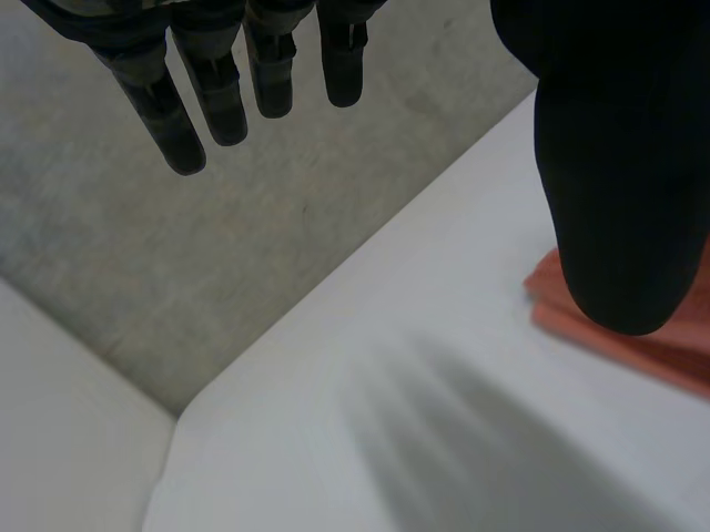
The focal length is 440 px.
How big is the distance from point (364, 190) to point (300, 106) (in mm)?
151

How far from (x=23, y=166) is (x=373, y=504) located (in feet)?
1.931

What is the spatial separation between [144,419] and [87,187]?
31.9cm

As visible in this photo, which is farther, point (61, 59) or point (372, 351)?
point (61, 59)

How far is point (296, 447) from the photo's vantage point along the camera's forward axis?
36.0 centimetres

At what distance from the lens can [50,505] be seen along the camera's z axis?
376 millimetres

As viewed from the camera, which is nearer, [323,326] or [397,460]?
[397,460]

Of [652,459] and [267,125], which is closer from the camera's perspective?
[652,459]

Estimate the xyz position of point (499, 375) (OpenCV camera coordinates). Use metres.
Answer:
(0.089, 0.066, 0.270)

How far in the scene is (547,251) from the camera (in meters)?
0.337

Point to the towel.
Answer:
[653,343]

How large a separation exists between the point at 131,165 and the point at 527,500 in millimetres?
591

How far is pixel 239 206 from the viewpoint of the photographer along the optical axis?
62.3cm

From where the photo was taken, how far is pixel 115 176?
577 millimetres

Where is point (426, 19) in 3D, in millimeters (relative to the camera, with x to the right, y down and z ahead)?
(104, -369, 636)

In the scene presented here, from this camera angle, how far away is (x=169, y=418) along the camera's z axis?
63.0 centimetres

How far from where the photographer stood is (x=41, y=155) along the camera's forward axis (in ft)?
1.808

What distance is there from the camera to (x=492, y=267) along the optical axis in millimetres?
372
